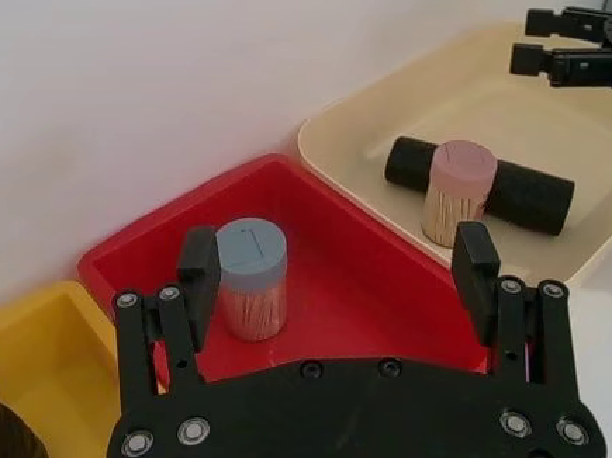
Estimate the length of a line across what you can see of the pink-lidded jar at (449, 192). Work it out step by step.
Real span ≈ 5.1 cm
Edges: (427, 187), (486, 201)
Apparent span = √((486 − 427)² + (201 − 187)²) = 61 px
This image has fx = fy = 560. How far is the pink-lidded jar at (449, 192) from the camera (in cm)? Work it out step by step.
Depth = focal length × real span ÷ apparent span = 560 × 5.1 ÷ 61 = 46.8 cm
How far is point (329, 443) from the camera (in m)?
0.101
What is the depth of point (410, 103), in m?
0.590
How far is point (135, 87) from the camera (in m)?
0.347
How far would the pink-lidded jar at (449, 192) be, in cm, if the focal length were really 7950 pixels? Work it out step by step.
Depth = focal length × real span ÷ apparent span = 7950 × 5.1 ÷ 61 = 664.7 cm
